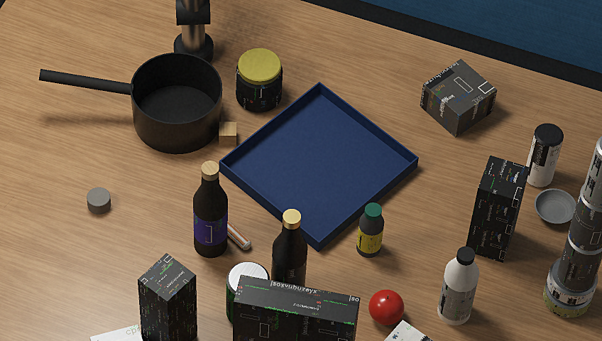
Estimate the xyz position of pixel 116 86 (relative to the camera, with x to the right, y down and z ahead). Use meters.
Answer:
(-0.339, -0.155, 3.108)

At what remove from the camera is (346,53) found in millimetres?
3304

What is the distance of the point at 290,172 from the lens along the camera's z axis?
10.253 feet

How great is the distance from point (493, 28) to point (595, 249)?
5.517 feet

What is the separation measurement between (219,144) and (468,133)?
472 millimetres

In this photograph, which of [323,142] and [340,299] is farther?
[323,142]

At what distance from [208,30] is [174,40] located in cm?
8.8

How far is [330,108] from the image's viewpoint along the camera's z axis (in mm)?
3218

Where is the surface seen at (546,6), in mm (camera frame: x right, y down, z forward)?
(624, -417, 4284)

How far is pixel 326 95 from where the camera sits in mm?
3224

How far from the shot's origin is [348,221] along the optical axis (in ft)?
10.001

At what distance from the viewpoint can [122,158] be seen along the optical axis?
3132 millimetres

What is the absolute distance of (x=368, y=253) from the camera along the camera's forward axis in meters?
3.013

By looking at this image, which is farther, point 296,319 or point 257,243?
point 257,243

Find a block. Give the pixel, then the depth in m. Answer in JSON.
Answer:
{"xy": [227, 133], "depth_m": 3.135}

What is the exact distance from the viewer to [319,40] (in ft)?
10.898

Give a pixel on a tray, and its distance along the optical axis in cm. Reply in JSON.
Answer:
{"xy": [319, 164], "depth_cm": 313.8}

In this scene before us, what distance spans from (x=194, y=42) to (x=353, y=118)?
1.105 ft

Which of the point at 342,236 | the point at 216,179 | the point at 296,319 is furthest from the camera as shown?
the point at 342,236
